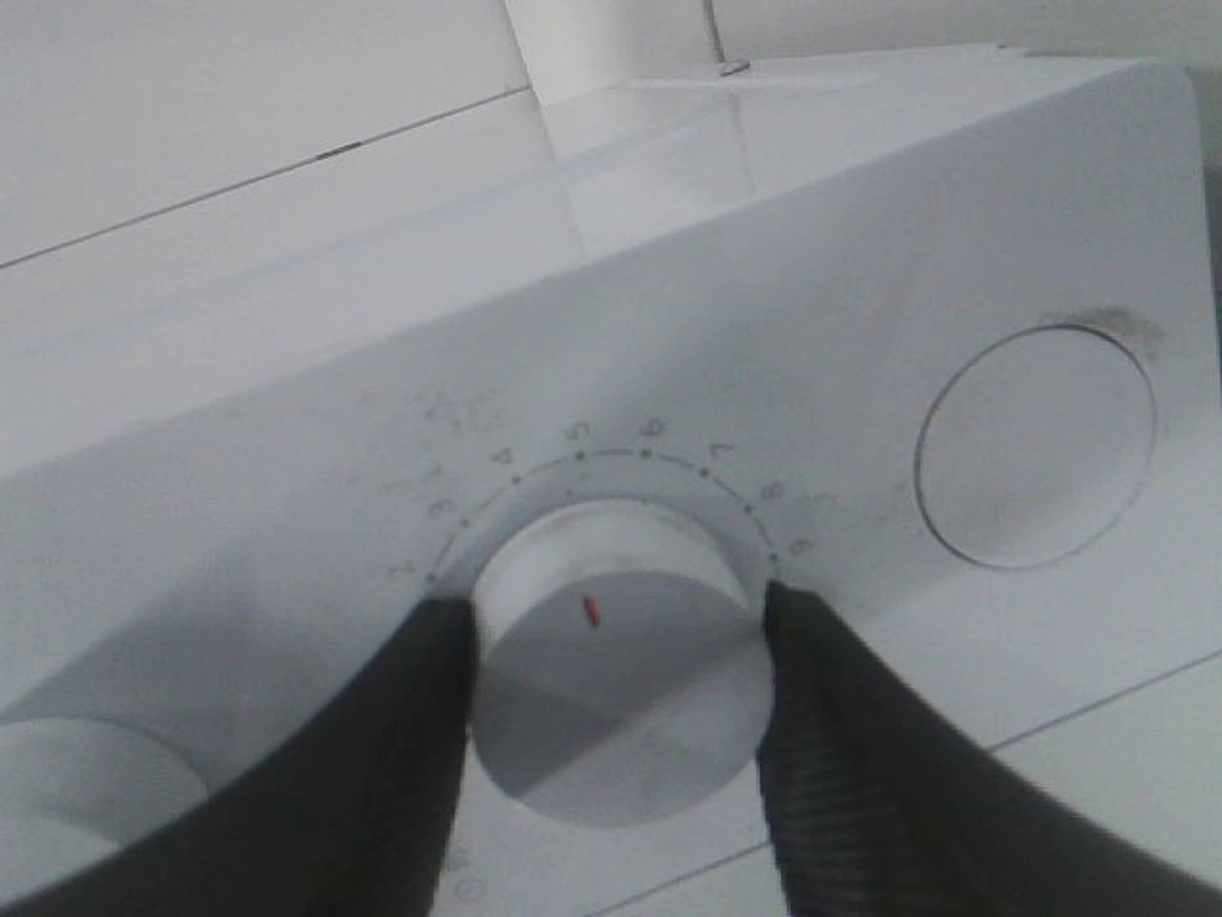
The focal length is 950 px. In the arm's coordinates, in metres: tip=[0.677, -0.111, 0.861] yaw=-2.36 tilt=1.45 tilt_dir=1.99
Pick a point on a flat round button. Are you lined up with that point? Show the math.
Flat round button: at (1037, 444)
Going straight down, the gripper lands at: (611, 668)
Offset right in the picture ≈ -0.008 m (measured in the arm's xy plane; from this camera angle, the point appears right of the landing spot)
Offset up in the picture ≈ -0.011 m (measured in the arm's xy plane; from this camera angle, the point appears above the landing spot)
Picture right, in the arm's axes = (cos(yaw), sin(yaw)) = (cos(-2.36), sin(-2.36)) = (-0.710, -0.704)
Picture up, in the arm's axes = (-sin(yaw), cos(yaw)) = (0.704, -0.710)
Move = offset right × picture right + offset up × picture up = -0.008 × (-0.710, -0.704) + (-0.011) × (0.704, -0.710) = (-0.002, 0.013) m
Goal = tip + move = (0.677, -0.111) + (-0.002, 0.013) = (0.675, -0.098) m
Length of the move = √((-0.002)² + 0.013²) = 0.013 m
Lined up (within 0.02 m)? 0.013 < 0.02, so yes
